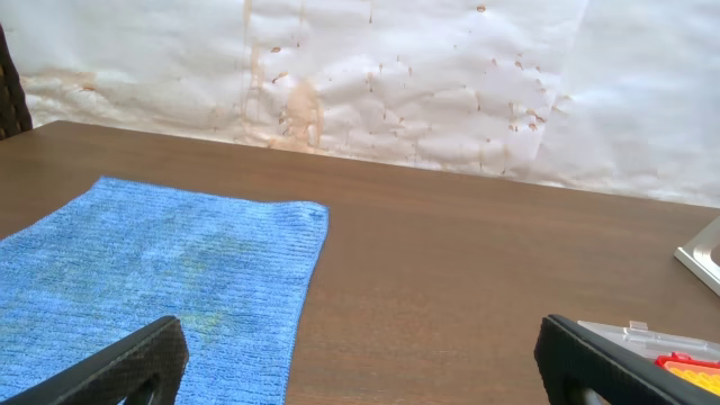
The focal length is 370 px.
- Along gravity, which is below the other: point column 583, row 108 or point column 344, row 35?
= point column 583, row 108
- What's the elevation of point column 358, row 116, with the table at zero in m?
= 0.071
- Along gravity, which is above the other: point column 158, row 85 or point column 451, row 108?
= point column 451, row 108
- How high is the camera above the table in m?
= 0.249
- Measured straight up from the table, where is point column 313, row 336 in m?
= 0.000
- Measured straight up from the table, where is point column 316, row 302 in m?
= 0.000
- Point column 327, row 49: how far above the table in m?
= 0.165
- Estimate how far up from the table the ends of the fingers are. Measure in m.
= 0.170
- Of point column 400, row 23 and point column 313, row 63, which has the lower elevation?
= point column 313, row 63
